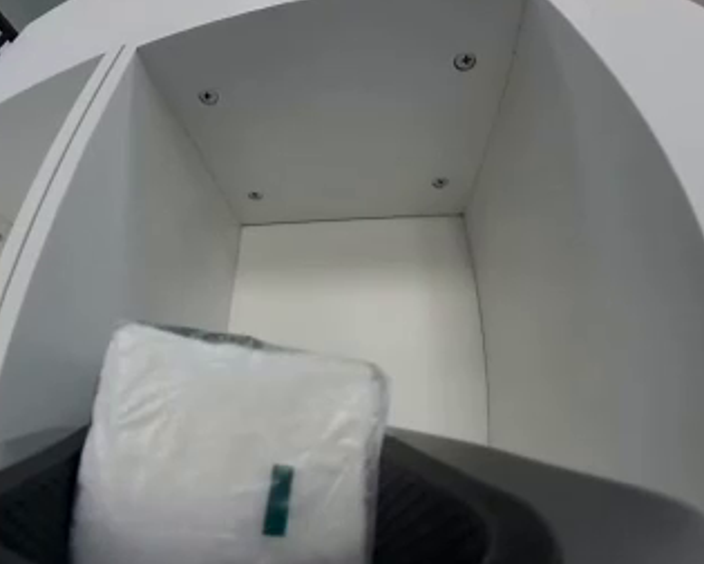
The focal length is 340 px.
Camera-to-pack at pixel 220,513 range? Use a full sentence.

In this image, the depth of the pack at pixel 220,513 is roughly 61 mm.

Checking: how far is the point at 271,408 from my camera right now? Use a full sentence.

From where the picture was taken, the point at 271,408 is about 74 mm away.

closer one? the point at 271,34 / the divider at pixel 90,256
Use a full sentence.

The point at 271,34 and the divider at pixel 90,256 differ in depth, and the closer of them is the divider at pixel 90,256.

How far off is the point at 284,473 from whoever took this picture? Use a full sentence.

The distance between the lens and the point at 284,473 is 68 mm.

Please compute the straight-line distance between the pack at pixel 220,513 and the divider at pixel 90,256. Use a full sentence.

The distance of the pack at pixel 220,513 from the divider at pixel 90,256 is about 146 mm.

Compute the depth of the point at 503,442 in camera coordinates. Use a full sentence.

The camera is separated from the point at 503,442 by 264 mm.

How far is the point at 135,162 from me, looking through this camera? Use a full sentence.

From the lens, the point at 135,162 is about 174 mm away.

